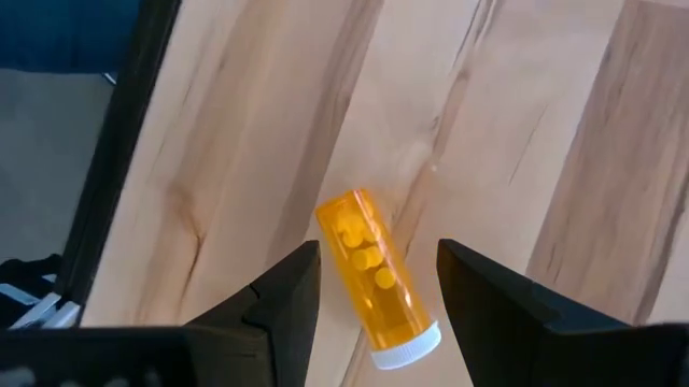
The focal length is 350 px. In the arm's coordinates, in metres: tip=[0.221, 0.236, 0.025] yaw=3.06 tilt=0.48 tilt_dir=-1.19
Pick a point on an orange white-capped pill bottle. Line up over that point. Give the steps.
Orange white-capped pill bottle: at (376, 281)
Spot straight below the gripper: (391, 248)
Gap right in the image ≈ -0.005 m
Gap up in the image ≈ -0.011 m
Image right, in the arm's axes = (cos(yaw), sin(yaw)) = (cos(3.06), sin(3.06)) = (-0.997, 0.082)
Image up, in the arm's axes = (-sin(yaw), cos(yaw)) = (-0.082, -0.997)
Move = gap right * image right + gap up * image up = -0.005 * (-0.997, 0.082) + (-0.011) * (-0.082, -0.997) = (0.006, 0.011) m
Goal = tip + move = (0.221, 0.236) + (0.006, 0.011) = (0.227, 0.247) m
Distance to move = sqrt(0.006^2 + 0.011^2) = 0.013 m
Lined up before moving (within 0.02 m)? 0.013 < 0.02, so yes
